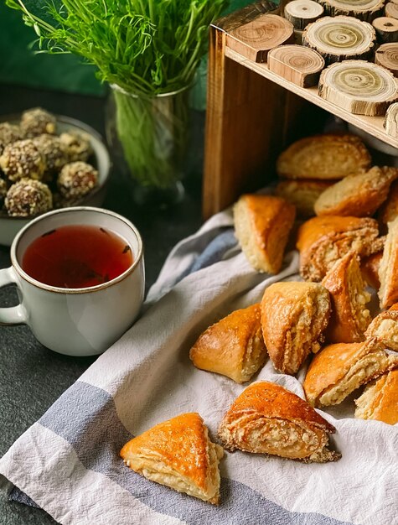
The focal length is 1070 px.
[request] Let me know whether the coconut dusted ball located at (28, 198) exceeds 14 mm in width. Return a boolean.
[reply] True
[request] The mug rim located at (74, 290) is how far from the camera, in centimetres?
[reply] 69.4 cm.
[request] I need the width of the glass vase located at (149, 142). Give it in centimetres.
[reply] 8.7 cm.
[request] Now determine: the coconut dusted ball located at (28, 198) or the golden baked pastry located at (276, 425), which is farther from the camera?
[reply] The coconut dusted ball.
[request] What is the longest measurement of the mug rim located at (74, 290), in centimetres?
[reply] 8.7 cm.
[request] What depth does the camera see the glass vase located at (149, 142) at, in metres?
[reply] 0.843 m.
